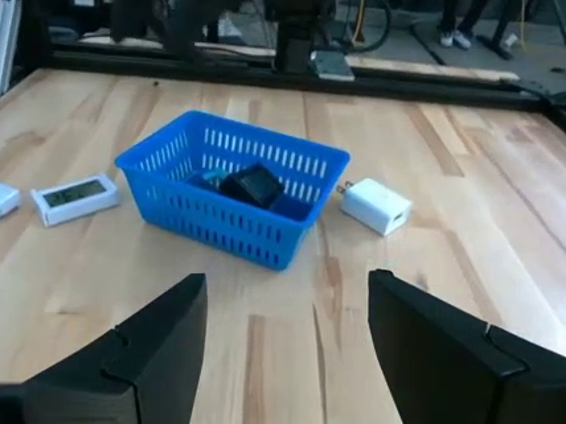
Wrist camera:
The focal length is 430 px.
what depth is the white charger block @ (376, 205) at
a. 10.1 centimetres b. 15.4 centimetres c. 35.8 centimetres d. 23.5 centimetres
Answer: c
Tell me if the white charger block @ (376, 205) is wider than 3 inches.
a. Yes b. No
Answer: b
